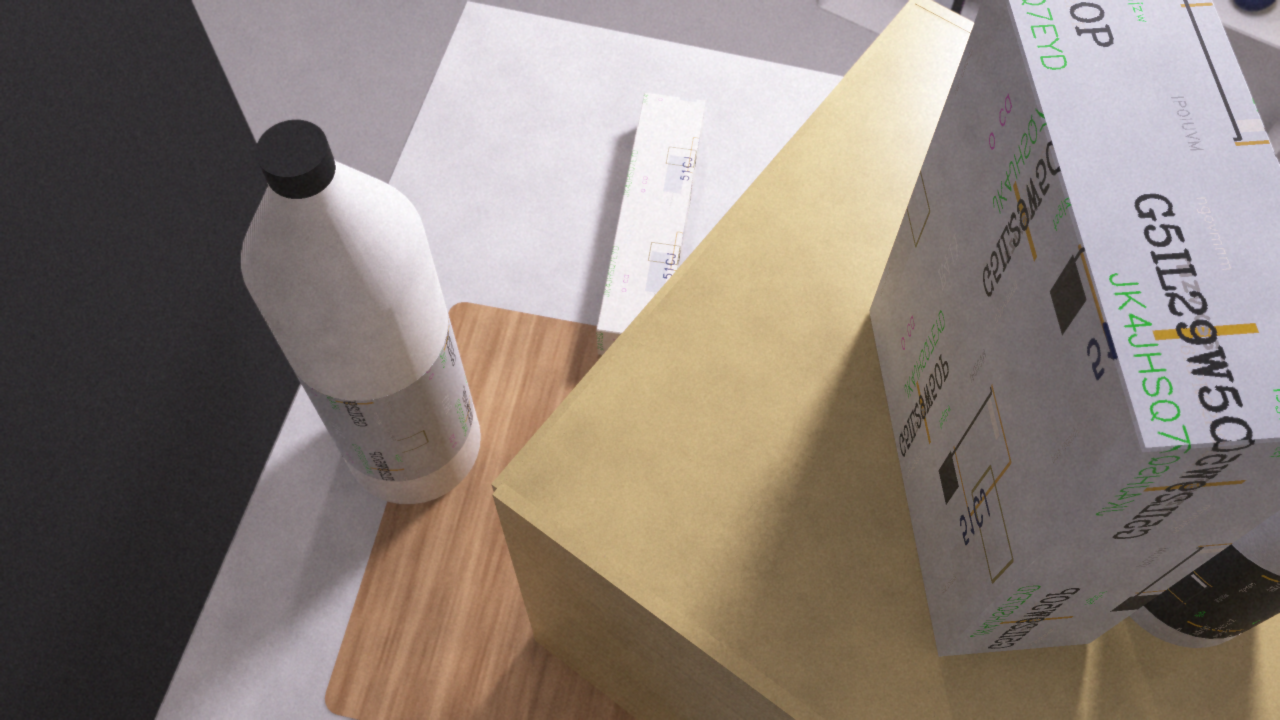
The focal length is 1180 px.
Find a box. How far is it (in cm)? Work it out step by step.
Pixel: (652, 210)
Edge pixels: (619, 221), (684, 234)
Apparent span = sqrt((684 - 619)^2 + (234 - 221)^2) = 66 px
Physical span ≈ 4.6 cm
Distance = focal length * physical span / apparent span = 1180 * 4.6 / 66 = 82.2 cm
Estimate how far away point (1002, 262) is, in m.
0.360
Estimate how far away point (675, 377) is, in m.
0.517
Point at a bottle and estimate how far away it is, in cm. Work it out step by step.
Pixel: (360, 317)
Edge pixels: (283, 352), (434, 267)
Apparent span = sqrt((434 - 283)^2 + (352 - 267)^2) = 173 px
Physical span ≈ 8.6 cm
Distance = focal length * physical span / apparent span = 1180 * 8.6 / 173 = 58.7 cm
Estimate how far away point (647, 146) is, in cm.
83.8
